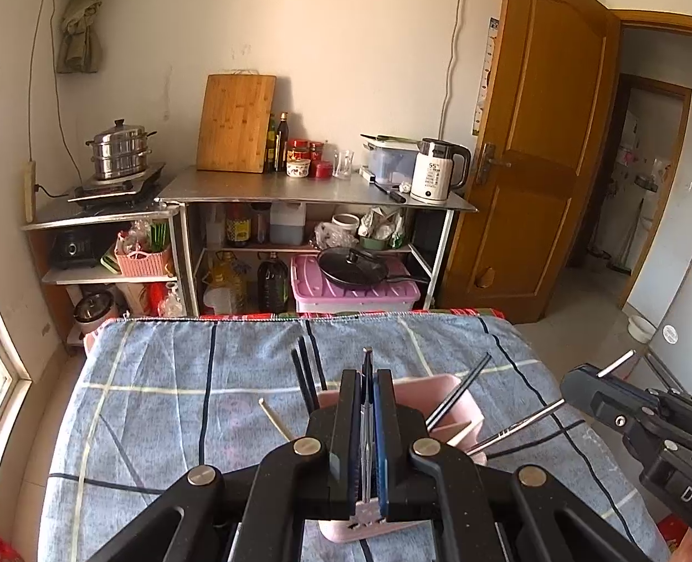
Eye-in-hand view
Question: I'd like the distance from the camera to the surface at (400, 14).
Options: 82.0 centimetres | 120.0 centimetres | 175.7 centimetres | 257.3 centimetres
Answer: 120.0 centimetres

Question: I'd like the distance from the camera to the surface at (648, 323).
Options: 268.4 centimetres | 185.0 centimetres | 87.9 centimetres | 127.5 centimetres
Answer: 185.0 centimetres

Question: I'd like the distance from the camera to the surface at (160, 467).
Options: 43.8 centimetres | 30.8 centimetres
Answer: 30.8 centimetres

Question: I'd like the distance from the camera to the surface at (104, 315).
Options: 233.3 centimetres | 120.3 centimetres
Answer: 120.3 centimetres

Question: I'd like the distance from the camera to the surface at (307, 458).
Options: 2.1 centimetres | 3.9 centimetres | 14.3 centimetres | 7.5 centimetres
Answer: 7.5 centimetres

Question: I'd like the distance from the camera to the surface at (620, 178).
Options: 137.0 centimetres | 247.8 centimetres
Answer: 247.8 centimetres

